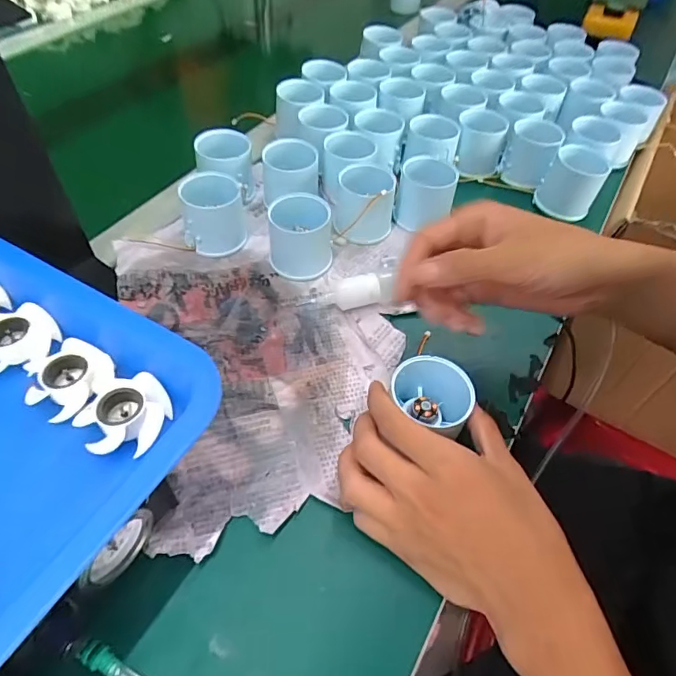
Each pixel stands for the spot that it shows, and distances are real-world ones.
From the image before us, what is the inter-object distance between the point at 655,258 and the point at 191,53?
3.609ft

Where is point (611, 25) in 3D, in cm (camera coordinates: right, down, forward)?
(38.5, -44.1, 69.7)

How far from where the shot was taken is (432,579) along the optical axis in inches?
10.82

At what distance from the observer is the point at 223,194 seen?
417 millimetres

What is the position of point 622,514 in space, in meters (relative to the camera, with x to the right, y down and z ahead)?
(0.256, 0.159, 0.444)

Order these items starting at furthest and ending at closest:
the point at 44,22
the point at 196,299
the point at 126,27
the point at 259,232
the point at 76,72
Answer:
the point at 76,72 → the point at 126,27 → the point at 44,22 → the point at 259,232 → the point at 196,299

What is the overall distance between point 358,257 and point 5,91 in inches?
10.82

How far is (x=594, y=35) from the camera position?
2.223ft

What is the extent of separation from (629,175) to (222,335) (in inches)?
19.81

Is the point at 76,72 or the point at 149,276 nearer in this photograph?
the point at 149,276

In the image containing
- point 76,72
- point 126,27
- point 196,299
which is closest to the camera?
point 196,299

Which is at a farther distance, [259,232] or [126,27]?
[126,27]

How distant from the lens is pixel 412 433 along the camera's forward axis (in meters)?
0.28

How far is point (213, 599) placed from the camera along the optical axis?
0.887ft

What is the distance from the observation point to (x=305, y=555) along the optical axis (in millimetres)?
291

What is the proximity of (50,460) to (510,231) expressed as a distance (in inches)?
10.93

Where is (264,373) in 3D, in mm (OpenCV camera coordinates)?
(-53, 25, 356)

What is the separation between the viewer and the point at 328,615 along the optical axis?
277mm

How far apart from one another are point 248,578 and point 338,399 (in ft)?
0.41

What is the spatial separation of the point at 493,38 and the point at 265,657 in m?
0.73

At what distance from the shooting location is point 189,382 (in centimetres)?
26.0

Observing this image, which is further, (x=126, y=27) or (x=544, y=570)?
(x=126, y=27)

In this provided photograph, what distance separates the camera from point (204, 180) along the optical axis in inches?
16.57
